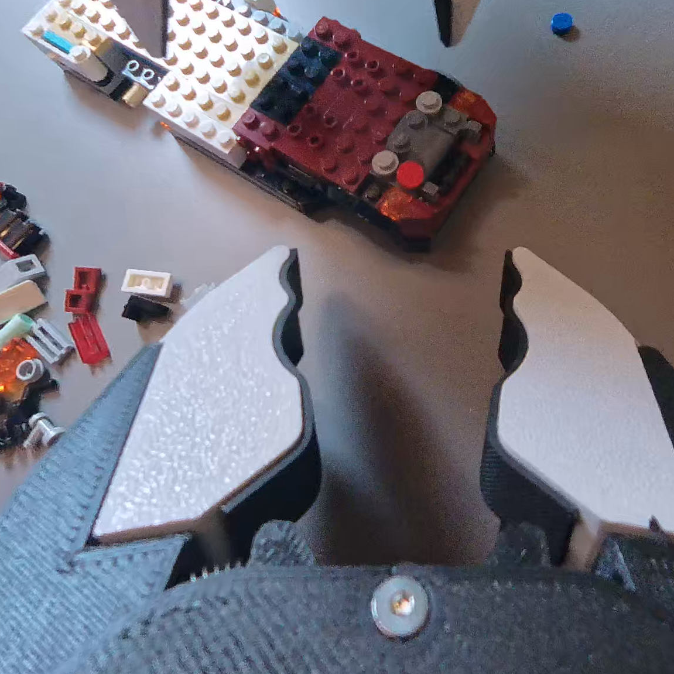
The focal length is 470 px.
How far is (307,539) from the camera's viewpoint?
5.89 inches

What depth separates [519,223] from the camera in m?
0.151

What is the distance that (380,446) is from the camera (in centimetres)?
14.9

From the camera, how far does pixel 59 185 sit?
19.5 centimetres

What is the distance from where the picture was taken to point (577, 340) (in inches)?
3.44

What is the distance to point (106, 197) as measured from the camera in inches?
7.46

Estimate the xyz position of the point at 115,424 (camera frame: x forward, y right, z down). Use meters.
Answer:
(0.082, -0.034, 0.013)

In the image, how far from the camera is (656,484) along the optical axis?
63 mm

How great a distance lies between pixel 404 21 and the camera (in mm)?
175

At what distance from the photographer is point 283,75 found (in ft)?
0.504
